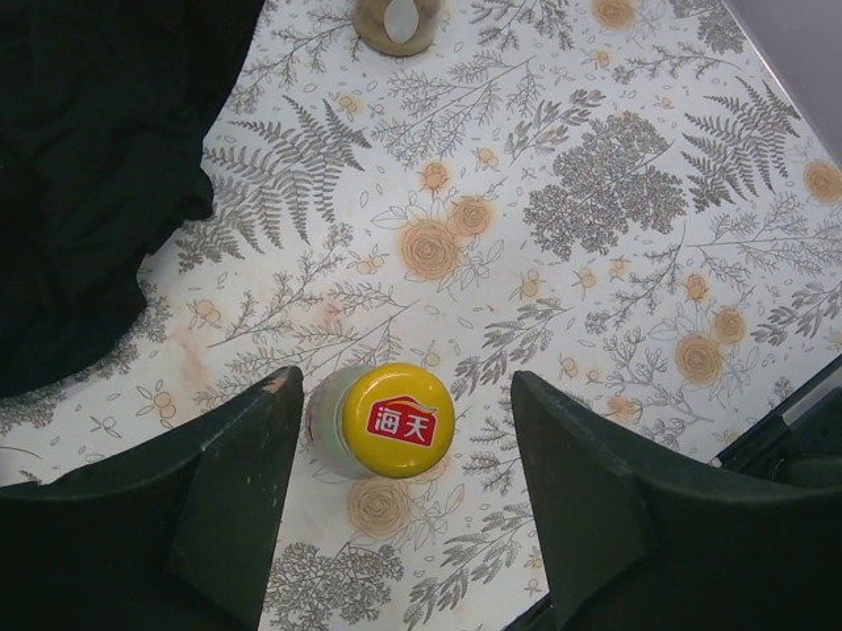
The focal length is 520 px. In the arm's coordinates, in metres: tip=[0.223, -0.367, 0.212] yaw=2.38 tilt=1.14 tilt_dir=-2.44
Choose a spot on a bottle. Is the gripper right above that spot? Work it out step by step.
Bottle: pixel (375, 420)
Where the gripper would land: (405, 382)
Error right in the picture: about -0.009 m
Error up in the picture: about -0.011 m
Picture right, in the arm's axes = (cos(yaw), sin(yaw)) = (cos(2.38), sin(2.38)) = (-0.724, 0.690)
Picture up, in the arm's axes = (-sin(yaw), cos(yaw)) = (-0.690, -0.724)
Move = error right * picture right + error up * picture up = -0.009 * (-0.724, 0.690) + (-0.011) * (-0.690, -0.724) = (0.014, 0.002) m
Target = tip + move = (0.223, -0.367) + (0.014, 0.002) = (0.237, -0.365) m
Length of the move = sqrt(0.014^2 + 0.002^2) = 0.014 m
Lined up (within 0.02 m)? 0.014 < 0.02, so yes
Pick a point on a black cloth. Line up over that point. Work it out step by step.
Black cloth: pixel (115, 86)
Where the gripper would land: (405, 382)
Error right in the picture: about -0.137 m
Error up in the picture: about 0.174 m
Picture right, in the arm's axes = (cos(yaw), sin(yaw)) = (cos(2.38), sin(2.38)) = (-0.724, 0.690)
Picture up, in the arm's axes = (-sin(yaw), cos(yaw)) = (-0.690, -0.724)
Move = error right * picture right + error up * picture up = -0.137 * (-0.724, 0.690) + 0.174 * (-0.690, -0.724) = (-0.021, -0.221) m
Target = tip + move = (0.223, -0.367) + (-0.021, -0.221) = (0.202, -0.588) m
Length of the move = sqrt((-0.021)^2 + (-0.221)^2) = 0.222 m
Lined up to begin with (within 0.02 m)? 0.222 >= 0.02, so no
